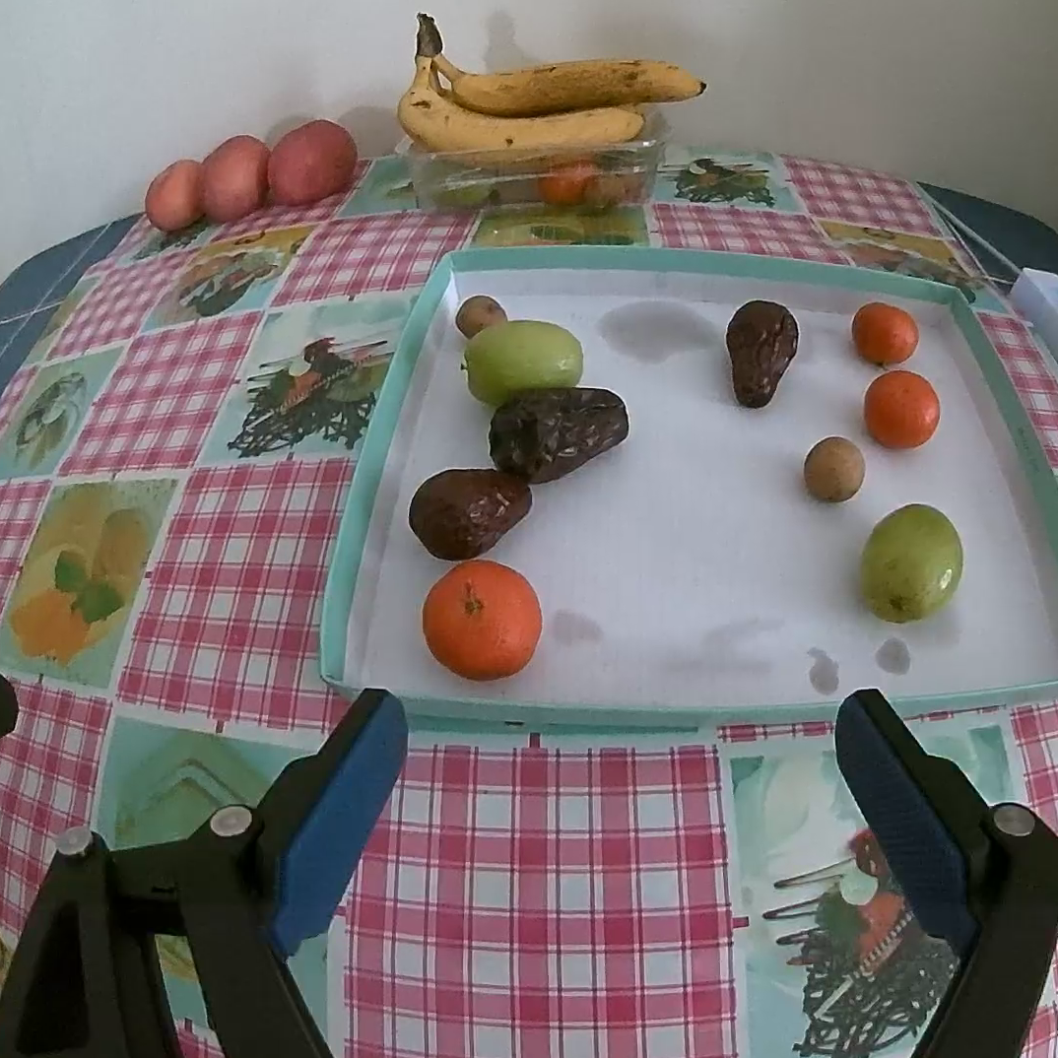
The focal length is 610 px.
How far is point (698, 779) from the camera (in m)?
0.183
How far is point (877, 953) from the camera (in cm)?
14.7
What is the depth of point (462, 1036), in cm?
13.0
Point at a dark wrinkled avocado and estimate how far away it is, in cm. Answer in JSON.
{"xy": [546, 436], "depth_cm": 22.1}
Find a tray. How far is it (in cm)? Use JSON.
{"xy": [698, 592], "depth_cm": 21.7}
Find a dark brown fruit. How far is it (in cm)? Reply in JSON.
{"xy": [764, 334], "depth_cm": 25.5}
